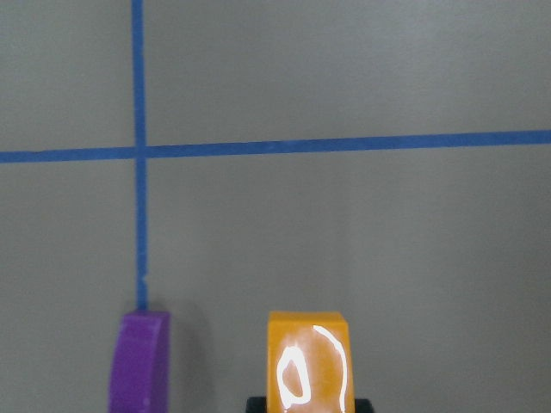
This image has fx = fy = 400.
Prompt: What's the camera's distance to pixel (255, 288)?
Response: about 309 mm

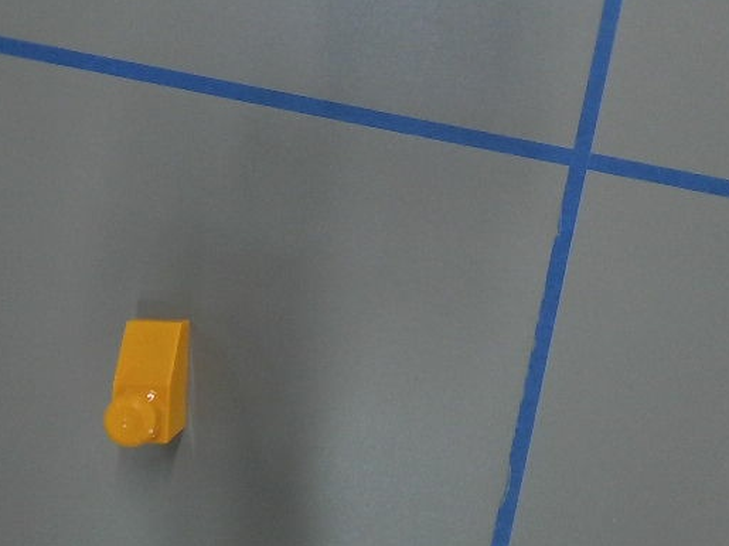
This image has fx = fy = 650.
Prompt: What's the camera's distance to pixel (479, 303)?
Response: about 383 mm

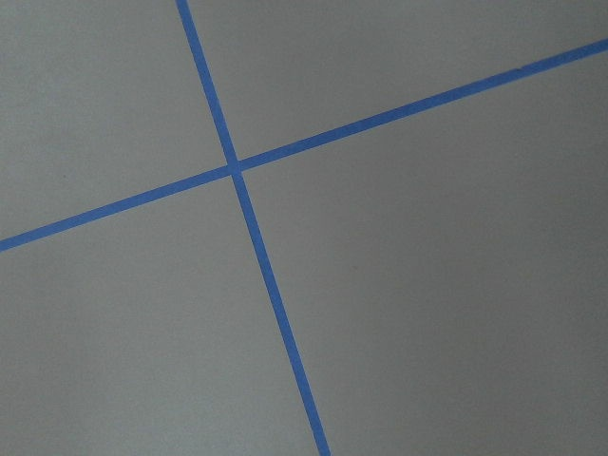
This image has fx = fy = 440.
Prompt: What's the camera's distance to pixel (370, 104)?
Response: about 394 mm

